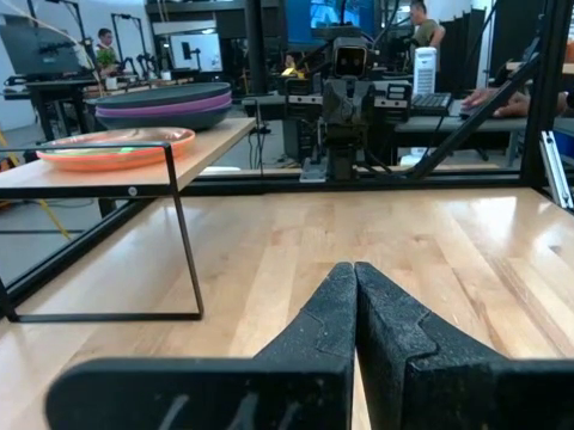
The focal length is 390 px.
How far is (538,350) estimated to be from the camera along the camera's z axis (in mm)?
310

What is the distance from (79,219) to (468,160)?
2810 mm

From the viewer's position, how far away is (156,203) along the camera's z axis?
2.461 feet

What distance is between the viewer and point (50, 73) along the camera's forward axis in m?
3.570

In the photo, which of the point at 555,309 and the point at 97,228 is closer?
the point at 555,309

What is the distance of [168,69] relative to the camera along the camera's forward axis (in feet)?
13.750

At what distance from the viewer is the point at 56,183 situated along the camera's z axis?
35.1cm

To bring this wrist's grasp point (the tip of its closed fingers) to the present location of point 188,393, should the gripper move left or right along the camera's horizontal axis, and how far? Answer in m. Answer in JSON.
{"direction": "left", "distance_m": 0.028}

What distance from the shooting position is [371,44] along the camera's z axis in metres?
0.570

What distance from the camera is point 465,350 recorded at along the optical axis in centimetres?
5.8

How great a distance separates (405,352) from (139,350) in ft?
1.147

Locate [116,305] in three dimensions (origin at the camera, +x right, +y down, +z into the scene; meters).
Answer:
(-0.183, 0.098, 0.434)

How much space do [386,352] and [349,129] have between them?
0.672 m

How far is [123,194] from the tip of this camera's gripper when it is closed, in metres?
0.280

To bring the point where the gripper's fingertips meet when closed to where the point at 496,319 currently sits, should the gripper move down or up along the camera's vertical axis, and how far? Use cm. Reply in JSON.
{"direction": "down", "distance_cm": 8.0}

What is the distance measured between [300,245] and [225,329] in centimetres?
19.0

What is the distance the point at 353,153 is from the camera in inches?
29.29

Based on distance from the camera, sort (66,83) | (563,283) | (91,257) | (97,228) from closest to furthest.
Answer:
(563,283)
(91,257)
(97,228)
(66,83)

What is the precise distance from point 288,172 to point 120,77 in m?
3.655

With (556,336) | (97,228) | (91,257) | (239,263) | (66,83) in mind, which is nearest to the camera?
(556,336)

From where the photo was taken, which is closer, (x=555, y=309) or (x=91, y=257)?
(x=555, y=309)

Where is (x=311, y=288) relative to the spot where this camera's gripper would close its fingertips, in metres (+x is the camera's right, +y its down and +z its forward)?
(0.009, 0.062, 0.323)

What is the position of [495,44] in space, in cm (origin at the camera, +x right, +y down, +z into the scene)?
(234.9, -192.2, 416.3)

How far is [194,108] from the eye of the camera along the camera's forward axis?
535 millimetres

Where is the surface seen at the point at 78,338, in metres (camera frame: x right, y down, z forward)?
(-0.197, 0.118, 0.383)

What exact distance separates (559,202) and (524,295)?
32.7cm
